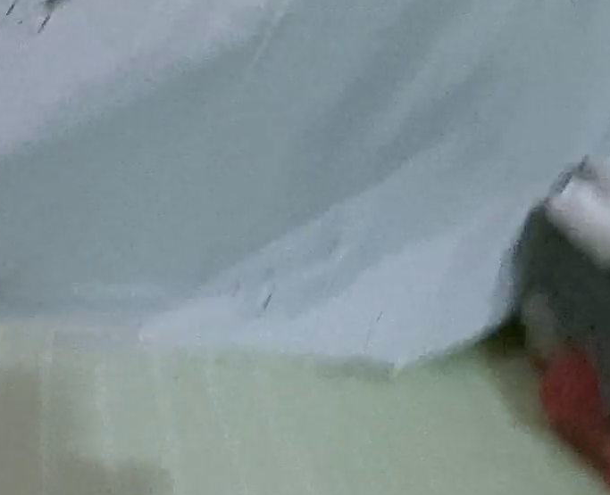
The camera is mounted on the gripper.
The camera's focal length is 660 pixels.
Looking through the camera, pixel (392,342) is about 54.7 centimetres away.
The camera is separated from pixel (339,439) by 44.5 centimetres.
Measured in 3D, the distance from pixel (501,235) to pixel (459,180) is 6.5 centimetres.
